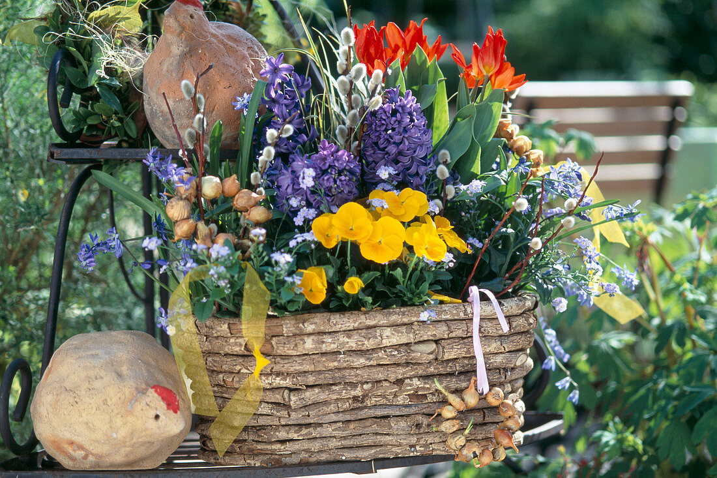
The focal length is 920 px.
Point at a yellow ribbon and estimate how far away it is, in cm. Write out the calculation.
Pixel: (196, 360)
Opposite edges: (206, 265), (225, 450)
Size in pixels = √((225 − 206)² + (450 − 265)²) = 186 px
Actual size ≈ 20.0 cm
Depth = focal length × actual size / size in pixels = 920 × 20.0 / 186 = 98.9 cm
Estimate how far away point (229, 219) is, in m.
1.008
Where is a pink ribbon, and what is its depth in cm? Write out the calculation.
Pixel: (477, 339)
Opposite edges: (481, 393), (484, 288)
Size in pixels = √((484 − 481)² + (393 − 288)²) = 105 px
Actual size ≈ 11.4 cm
Depth = focal length × actual size / size in pixels = 920 × 11.4 / 105 = 99.9 cm
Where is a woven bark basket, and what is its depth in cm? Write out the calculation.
Pixel: (363, 379)
Opposite edges: (199, 420), (526, 354)
Size in pixels = √((526 − 199)² + (420 − 354)²) = 334 px
Actual size ≈ 36.0 cm
Depth = focal length × actual size / size in pixels = 920 × 36.0 / 334 = 99.2 cm
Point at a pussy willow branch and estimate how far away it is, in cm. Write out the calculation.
Pixel: (551, 237)
Opposite edges: (497, 295), (603, 154)
Size in pixels = √((603 − 497)² + (295 − 154)²) = 176 px
Actual size ≈ 20.2 cm
Depth = focal length × actual size / size in pixels = 920 × 20.2 / 176 = 105.6 cm
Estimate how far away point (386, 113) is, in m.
0.994
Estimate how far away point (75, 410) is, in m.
0.957
